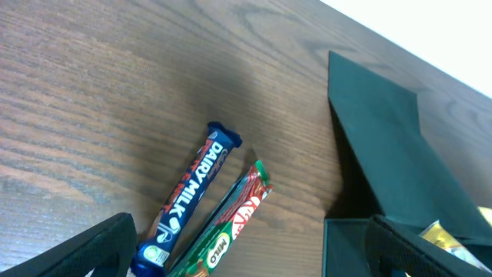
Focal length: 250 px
Compute the lateral displacement of the green KitKat Milo bar from the center of the fingertips. [mm]
Answer: Left: 40 millimetres.
How far forward of the tool tip is the green KitKat Milo bar, along the tool axis? [mm]
Answer: 62 millimetres.
